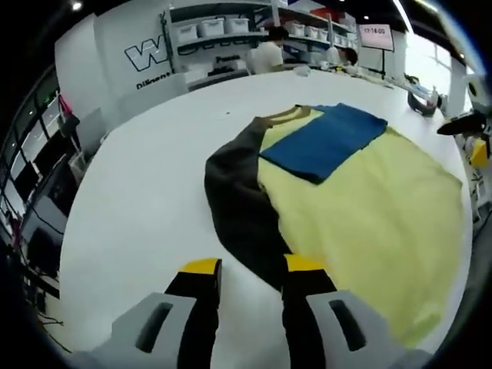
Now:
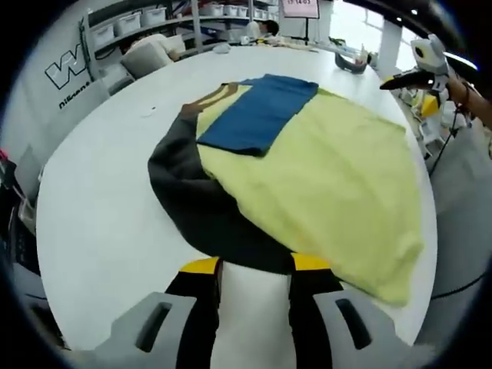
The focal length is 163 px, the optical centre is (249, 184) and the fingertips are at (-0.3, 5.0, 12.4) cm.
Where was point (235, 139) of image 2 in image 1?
[297, 161]
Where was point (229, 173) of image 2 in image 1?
[281, 191]
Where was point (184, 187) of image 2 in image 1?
[234, 192]
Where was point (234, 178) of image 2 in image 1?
[284, 197]
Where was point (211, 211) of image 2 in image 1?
[251, 220]
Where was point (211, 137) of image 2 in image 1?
[273, 154]
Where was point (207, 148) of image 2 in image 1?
[267, 163]
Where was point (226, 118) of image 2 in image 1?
[293, 138]
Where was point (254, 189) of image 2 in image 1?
[299, 212]
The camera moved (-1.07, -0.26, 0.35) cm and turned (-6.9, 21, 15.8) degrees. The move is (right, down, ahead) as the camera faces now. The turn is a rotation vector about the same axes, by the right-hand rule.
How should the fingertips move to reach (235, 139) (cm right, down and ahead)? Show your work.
Same point in image 1: (297, 161)
Lens distortion: too large to triangulate
Depth by eye ≈ 19.8 cm
Right of the camera ≈ -1.8 cm
Down from the camera ≈ -5.6 cm
Offset = (right, down, depth) - fingertips = (-1.8, -5.6, 19.8) - (-0.3, 5.0, 12.4) = (-1.5, -10.6, 7.4) cm
Between the fingers? no
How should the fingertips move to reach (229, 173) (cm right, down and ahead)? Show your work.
Same point in image 1: (281, 191)
Lens distortion: small
Corrected for the turn = (281, 191) rotated by (6.9, -21, -15.8) degrees = (219, 171)
Shift in x = 219 - 229 = -10 px
Pixels from centre = 219 - 249 = -30 px
Depth = (focal length × move right - pixels from centre × move ahead) / shift = (163 × (-1.07) - (-30) × 0.35) / (-10) = (-174.41 - (-10.5)) / (-10) = -163.91 / (-10) = 16.4 cm
Right of the camera = (x - centre x) × depth / focal length = (229 - 249) × 16.4 / 163 = -2.0 cm
Down from the camera = (y - centre y) × depth / focal length = (173 - 184) × 16.4 / 163 = -1.1 cm
Offset = (right, down, depth) - fingertips = (-2.0, -1.1, 16.4) - (-0.3, 5.0, 12.4) = (-1.7, -6.1, 4.0) cm
Between the fingers? no
